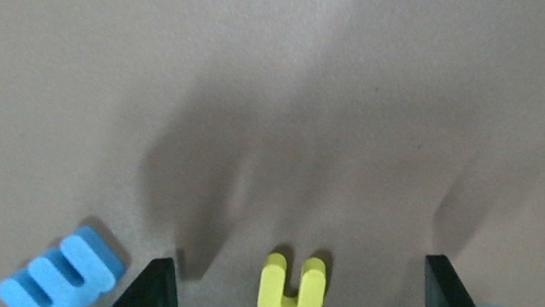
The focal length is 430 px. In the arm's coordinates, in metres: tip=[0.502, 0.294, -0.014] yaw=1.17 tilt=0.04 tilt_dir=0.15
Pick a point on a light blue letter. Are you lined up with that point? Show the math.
Light blue letter: at (59, 276)
Going straight down, the gripper lands at: (301, 262)
Offset right in the picture ≈ -0.083 m
Offset up in the picture ≈ 0.005 m, after correcting for the viewing angle (in raw pixels, the point is below the landing spot)
Picture right, in the arm's axes = (cos(yaw), sin(yaw)) = (cos(1.17), sin(1.17)) = (0.390, 0.921)
Picture up, in the arm's axes = (-sin(yaw), cos(yaw)) = (-0.921, 0.390)
Move = offset right × picture right + offset up × picture up = -0.083 × (0.390, 0.921) + 0.005 × (-0.921, 0.390) = (-0.037, -0.074) m
New position = tip + move = (0.502, 0.294) + (-0.037, -0.074) = (0.465, 0.220) m
Length of the move = √((-0.037)² + (-0.074)²) = 0.083 m
Lined up (within 0.02 m)? 0.083 ≥ 0.02, so no
